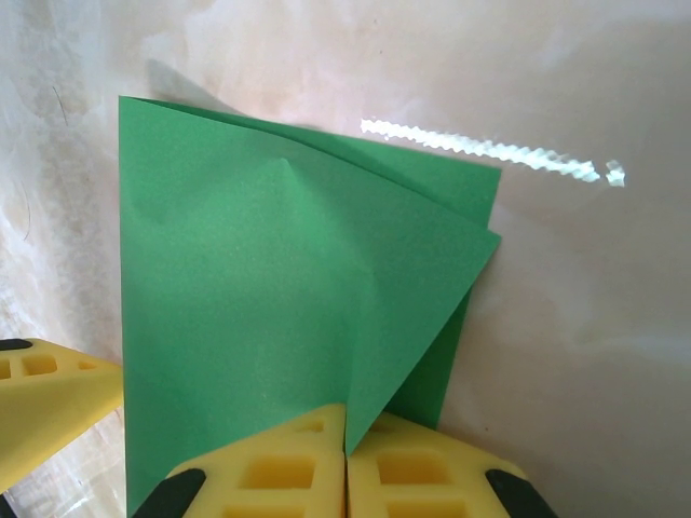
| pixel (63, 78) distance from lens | 0.13 m |
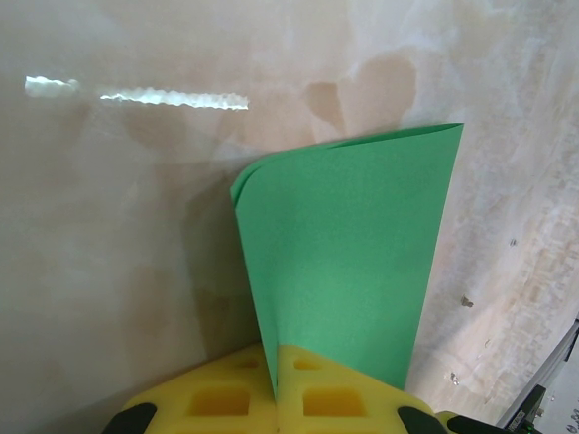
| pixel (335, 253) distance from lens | 0.09 m |
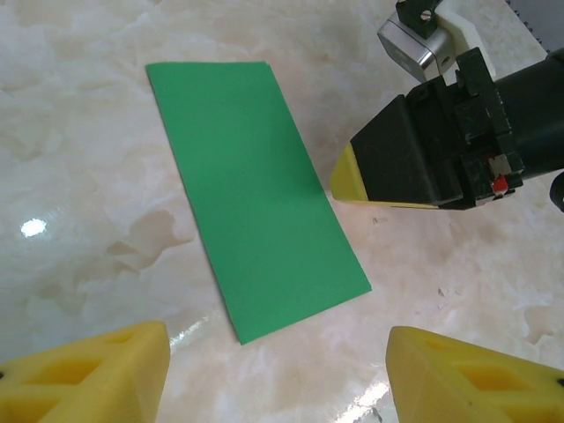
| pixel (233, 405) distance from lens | 0.18 m |
